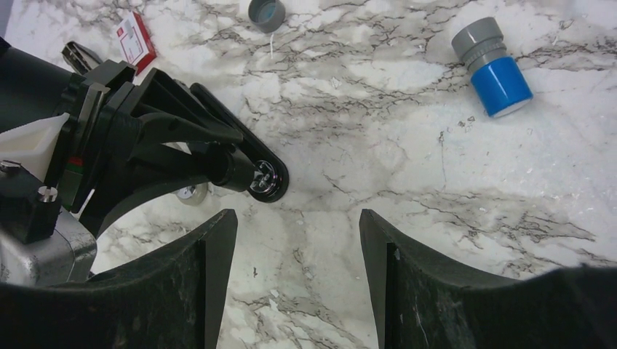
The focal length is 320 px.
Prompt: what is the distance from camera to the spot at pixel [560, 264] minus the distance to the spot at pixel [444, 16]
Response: -4 cm

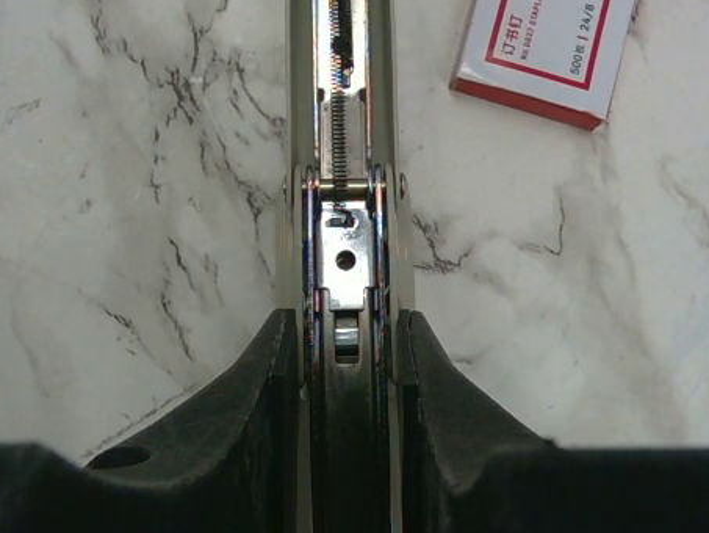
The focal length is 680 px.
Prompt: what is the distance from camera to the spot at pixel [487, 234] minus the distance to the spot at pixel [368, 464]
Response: 4 cm

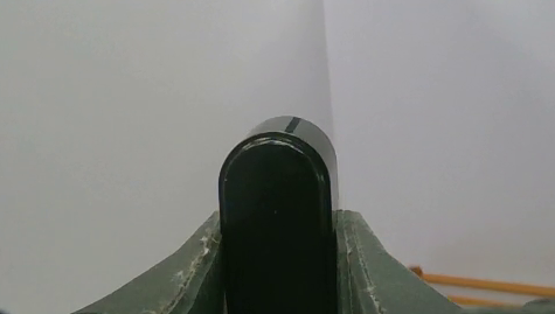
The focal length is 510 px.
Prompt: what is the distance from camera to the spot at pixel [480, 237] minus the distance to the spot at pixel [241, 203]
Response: 68 cm

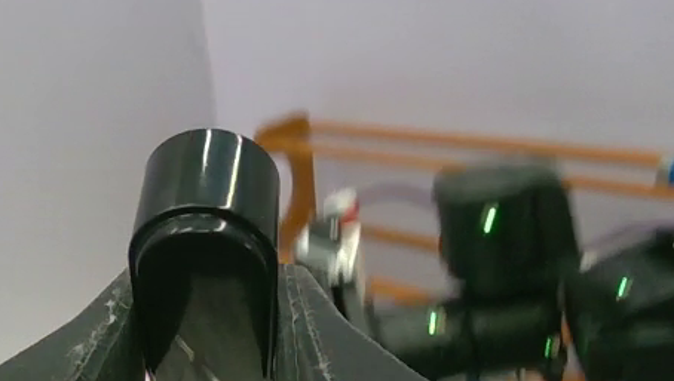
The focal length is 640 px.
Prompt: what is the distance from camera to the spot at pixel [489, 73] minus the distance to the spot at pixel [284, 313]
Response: 66 cm

